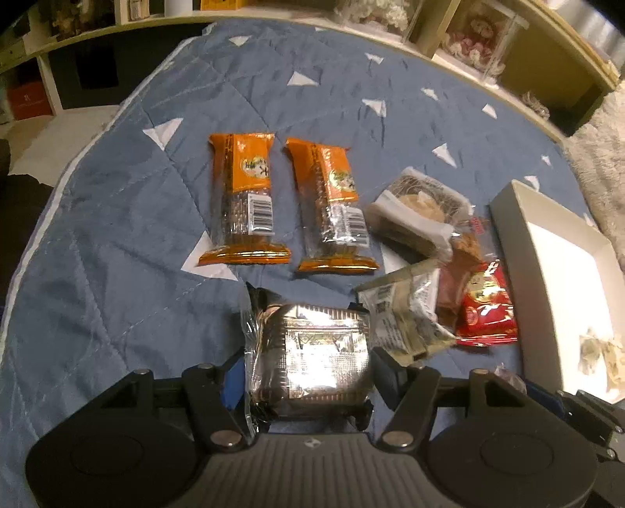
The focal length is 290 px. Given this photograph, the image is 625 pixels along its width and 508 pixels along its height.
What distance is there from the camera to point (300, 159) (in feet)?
0.757

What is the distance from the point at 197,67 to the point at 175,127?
5.52 inches

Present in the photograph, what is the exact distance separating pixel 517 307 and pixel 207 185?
1.031ft

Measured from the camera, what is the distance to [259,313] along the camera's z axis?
140 millimetres

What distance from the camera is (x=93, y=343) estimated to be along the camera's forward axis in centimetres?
14.1

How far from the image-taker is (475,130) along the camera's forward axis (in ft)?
1.170

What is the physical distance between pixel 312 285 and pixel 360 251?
0.042 meters

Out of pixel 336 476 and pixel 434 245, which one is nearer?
pixel 336 476

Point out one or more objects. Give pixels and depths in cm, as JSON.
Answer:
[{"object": "brown pack", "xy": [449, 289], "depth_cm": 20.4}, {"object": "blue quilt", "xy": [117, 219], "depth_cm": 17.5}, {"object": "silver pack", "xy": [402, 313], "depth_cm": 17.5}, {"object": "white box", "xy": [512, 219], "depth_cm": 26.0}, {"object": "dark shiny pack", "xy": [313, 364], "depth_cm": 12.9}, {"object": "red pack", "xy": [488, 313], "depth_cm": 20.5}]

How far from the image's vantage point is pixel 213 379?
9.6 cm

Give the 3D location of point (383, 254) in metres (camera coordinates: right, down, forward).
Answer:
(0.058, -0.025, 0.231)

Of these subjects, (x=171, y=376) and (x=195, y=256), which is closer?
(x=171, y=376)

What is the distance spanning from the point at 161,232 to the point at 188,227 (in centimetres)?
2.0

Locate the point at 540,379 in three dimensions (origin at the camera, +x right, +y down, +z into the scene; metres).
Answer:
(0.210, 0.087, 0.195)

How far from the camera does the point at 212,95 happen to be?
0.811 feet

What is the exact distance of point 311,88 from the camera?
0.288 metres

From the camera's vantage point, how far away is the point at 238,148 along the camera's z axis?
0.201 meters

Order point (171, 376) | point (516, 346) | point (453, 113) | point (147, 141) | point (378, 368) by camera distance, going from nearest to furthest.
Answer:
point (378, 368)
point (171, 376)
point (147, 141)
point (516, 346)
point (453, 113)
